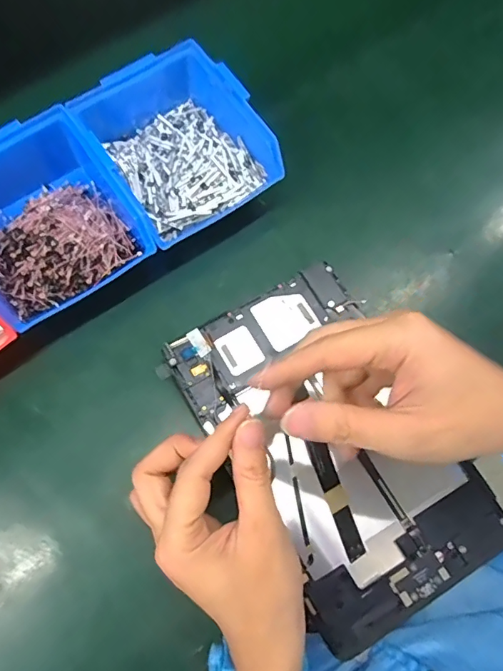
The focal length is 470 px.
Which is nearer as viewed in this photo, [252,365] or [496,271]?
[252,365]

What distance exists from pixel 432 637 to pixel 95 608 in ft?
0.801

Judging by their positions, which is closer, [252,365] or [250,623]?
[250,623]

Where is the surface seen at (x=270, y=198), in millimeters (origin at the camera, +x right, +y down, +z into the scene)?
(17, -121, 428)

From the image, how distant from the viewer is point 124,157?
412 millimetres

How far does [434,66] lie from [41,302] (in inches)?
17.16

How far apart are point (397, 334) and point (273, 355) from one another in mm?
136

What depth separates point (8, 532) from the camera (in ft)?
1.082

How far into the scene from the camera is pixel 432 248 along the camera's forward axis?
0.426 meters

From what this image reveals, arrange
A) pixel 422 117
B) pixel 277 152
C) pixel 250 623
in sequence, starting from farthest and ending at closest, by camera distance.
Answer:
pixel 422 117, pixel 277 152, pixel 250 623

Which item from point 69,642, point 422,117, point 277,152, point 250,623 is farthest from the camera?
point 422,117

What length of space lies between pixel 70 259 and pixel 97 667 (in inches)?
11.45

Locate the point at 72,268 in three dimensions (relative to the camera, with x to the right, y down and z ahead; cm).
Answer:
(-13.5, -5.0, 35.3)

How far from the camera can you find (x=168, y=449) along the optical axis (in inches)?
11.09

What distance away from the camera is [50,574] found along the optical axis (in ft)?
1.057

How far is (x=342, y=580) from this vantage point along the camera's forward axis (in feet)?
1.016

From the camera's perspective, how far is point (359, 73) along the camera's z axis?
1.569 feet

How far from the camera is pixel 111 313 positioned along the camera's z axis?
15.32 inches

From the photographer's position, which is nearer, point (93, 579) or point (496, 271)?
point (93, 579)

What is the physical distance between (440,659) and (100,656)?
233 mm

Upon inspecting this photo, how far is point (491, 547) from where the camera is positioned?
319mm

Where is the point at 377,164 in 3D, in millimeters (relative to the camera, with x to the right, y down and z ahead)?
(116, -158, 452)

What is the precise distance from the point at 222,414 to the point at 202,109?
0.893ft
